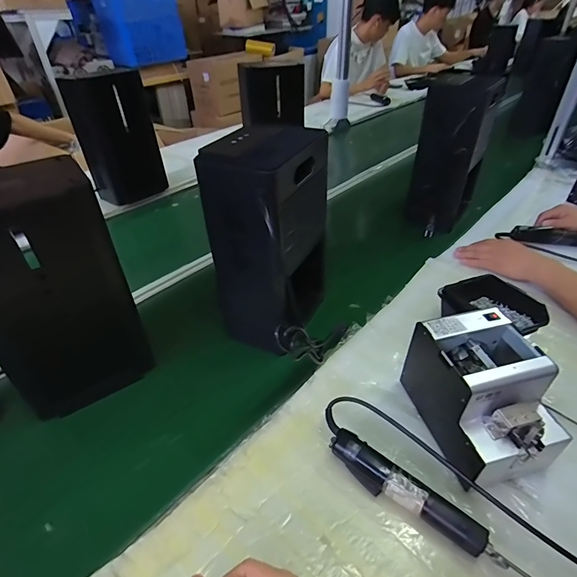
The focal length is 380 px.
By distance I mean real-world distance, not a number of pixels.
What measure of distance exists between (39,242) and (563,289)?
875 mm

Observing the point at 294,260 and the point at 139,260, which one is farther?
the point at 139,260

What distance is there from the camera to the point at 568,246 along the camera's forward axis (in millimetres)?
874

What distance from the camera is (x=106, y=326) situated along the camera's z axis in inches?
22.36

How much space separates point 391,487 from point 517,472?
0.592 feet

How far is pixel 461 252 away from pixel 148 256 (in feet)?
2.72

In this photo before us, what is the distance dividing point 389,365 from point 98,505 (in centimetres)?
47.3

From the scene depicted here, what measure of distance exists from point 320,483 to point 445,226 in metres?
0.76

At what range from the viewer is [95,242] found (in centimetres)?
49.2

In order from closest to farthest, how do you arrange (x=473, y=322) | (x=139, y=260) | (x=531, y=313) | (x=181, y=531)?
(x=181, y=531) → (x=473, y=322) → (x=531, y=313) → (x=139, y=260)

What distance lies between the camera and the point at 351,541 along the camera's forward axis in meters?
0.44

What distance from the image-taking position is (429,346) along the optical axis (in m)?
0.51

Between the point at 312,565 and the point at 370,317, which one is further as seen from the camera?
the point at 370,317

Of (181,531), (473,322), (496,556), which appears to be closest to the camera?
(496,556)

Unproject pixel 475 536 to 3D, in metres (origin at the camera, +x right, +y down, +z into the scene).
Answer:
(0.209, 0.278, 0.422)

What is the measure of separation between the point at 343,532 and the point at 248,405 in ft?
1.17

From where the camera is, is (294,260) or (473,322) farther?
(294,260)

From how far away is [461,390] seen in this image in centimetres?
45.4

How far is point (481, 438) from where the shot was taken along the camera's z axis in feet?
1.50

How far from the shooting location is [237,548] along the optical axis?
0.44m

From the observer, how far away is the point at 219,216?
562 mm

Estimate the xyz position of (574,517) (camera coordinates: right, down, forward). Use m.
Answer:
(0.350, 0.280, 0.460)

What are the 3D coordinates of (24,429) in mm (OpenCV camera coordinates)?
(-419, 223, 596)
